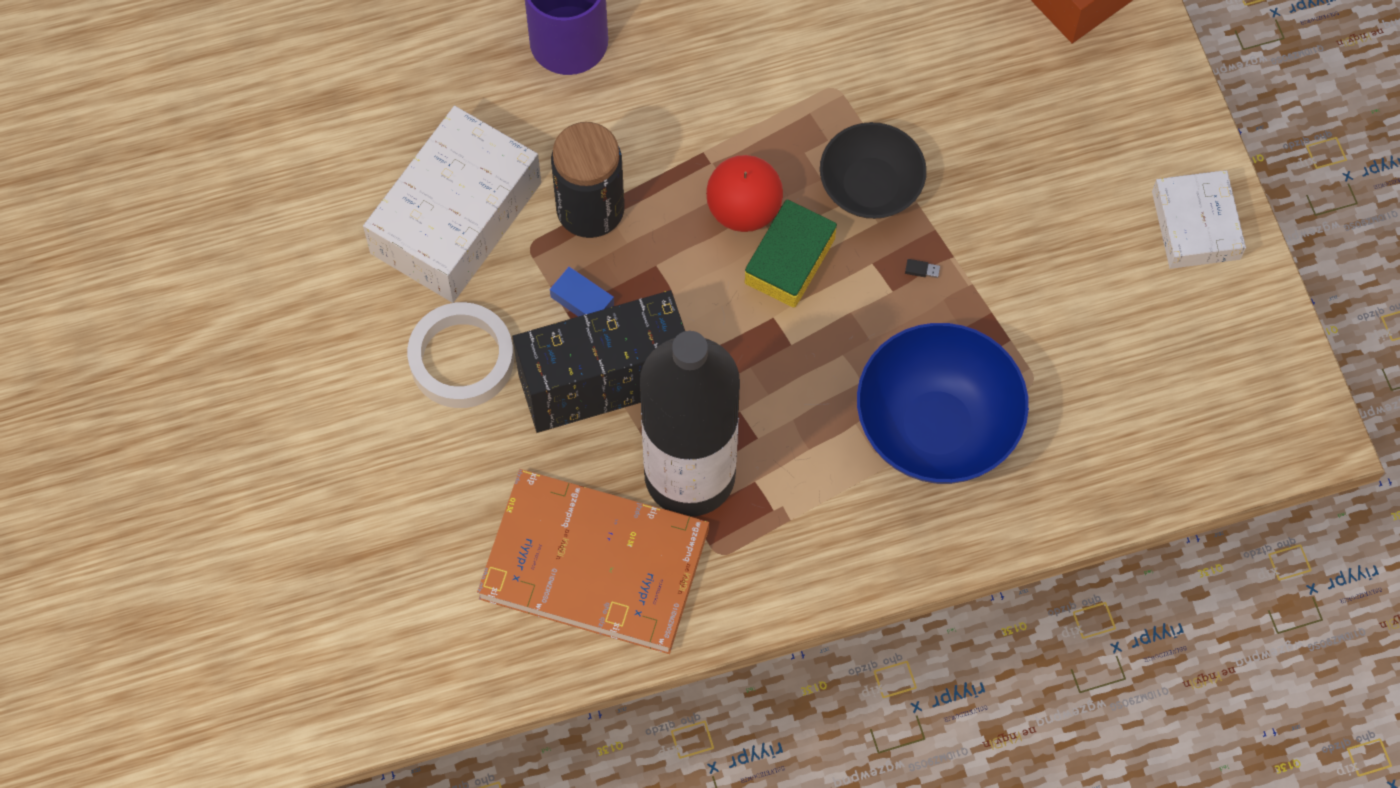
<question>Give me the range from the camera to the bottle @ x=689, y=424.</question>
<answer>~2.28 m.</answer>
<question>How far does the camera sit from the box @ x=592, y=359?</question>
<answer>~2.45 m.</answer>
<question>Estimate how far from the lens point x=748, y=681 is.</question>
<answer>~3.32 m.</answer>
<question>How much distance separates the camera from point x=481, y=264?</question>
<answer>~2.59 m.</answer>
